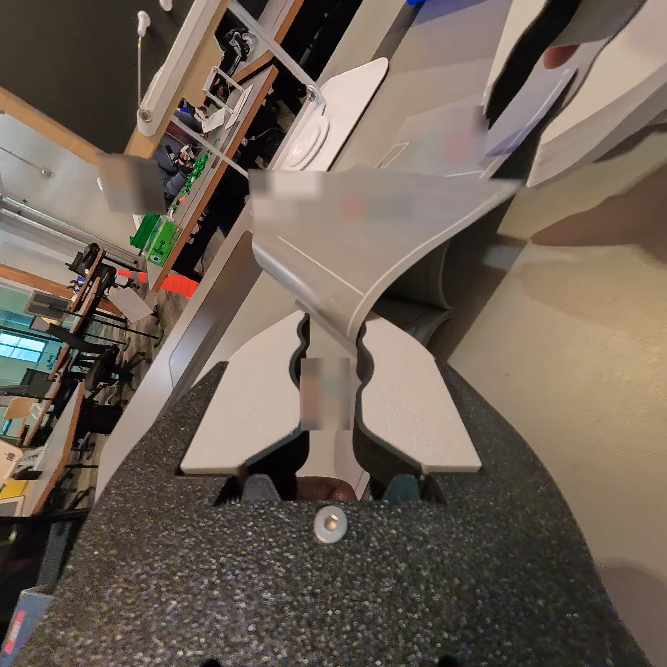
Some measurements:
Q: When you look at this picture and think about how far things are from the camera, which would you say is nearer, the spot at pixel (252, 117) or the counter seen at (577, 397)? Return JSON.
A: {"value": "counter seen at (577, 397)"}
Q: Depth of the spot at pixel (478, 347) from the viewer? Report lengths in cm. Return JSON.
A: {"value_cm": 15.0}
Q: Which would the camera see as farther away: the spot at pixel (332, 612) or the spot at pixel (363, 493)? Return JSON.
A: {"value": "spot at pixel (363, 493)"}
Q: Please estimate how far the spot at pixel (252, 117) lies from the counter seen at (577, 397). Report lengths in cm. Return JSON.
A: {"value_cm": 165.6}
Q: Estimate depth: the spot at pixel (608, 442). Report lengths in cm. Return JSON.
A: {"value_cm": 10.7}
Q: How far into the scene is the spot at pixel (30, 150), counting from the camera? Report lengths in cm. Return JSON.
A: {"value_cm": 487.8}
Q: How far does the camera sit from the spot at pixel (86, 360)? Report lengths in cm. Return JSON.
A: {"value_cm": 356.2}
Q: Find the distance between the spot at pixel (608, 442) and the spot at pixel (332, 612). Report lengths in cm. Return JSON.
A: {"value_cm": 12.5}
